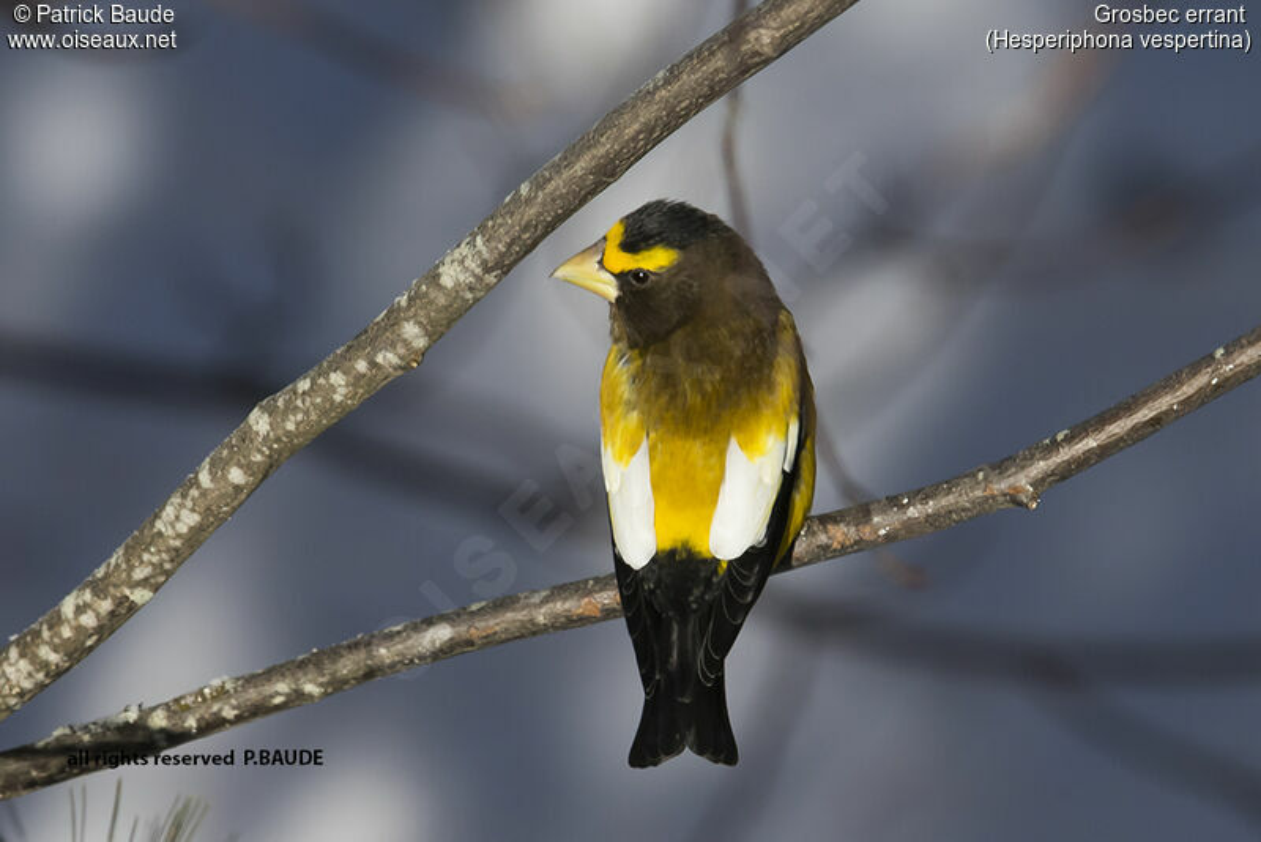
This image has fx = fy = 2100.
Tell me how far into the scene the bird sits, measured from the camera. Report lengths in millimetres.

623 millimetres

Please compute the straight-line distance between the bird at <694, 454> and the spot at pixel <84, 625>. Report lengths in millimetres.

181 millimetres

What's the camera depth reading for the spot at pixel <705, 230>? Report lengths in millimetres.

646 millimetres

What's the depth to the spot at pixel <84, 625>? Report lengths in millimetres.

585 millimetres

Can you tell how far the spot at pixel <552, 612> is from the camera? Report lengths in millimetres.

619 millimetres

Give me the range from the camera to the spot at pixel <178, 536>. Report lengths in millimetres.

574 millimetres

